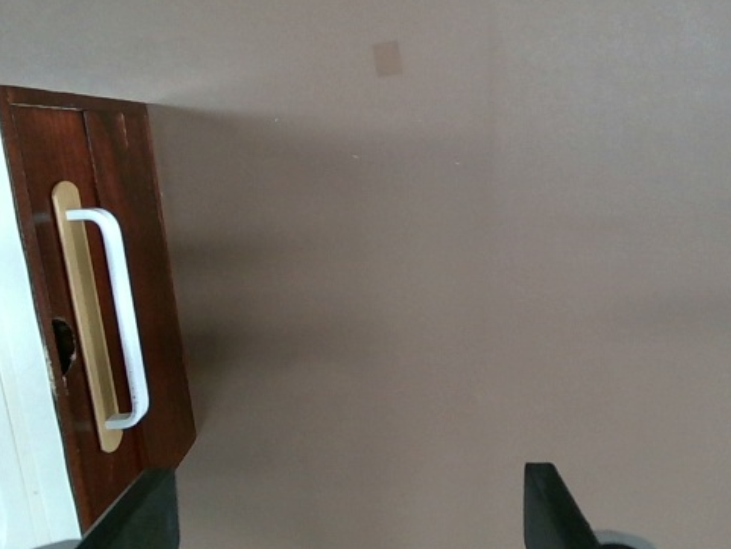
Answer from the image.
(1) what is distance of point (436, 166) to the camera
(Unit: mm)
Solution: 549 millimeters
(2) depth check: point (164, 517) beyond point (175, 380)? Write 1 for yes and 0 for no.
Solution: 0
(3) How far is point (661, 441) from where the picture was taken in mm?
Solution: 602 millimeters
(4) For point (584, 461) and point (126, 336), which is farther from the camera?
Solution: Point (584, 461)
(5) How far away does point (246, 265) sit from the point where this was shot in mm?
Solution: 588 millimeters
